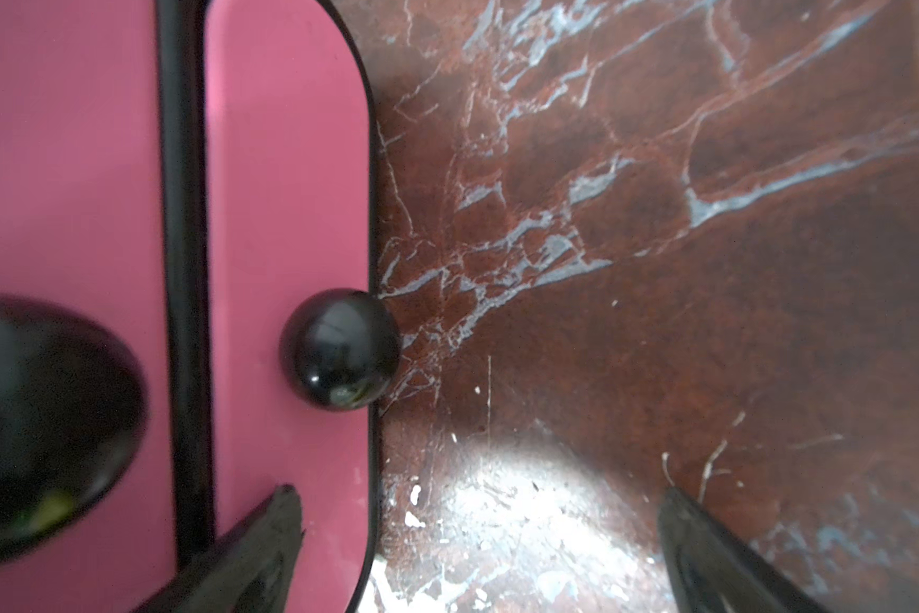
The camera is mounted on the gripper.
| gripper lateral delta to the black knob at x=340, y=349 (inches) | 1.3 left |
| Up/down to aim the gripper at the black knob at x=340, y=349 (camera frame) | up |
| the black knob at x=340, y=349 camera depth (inches) | 3.4 |
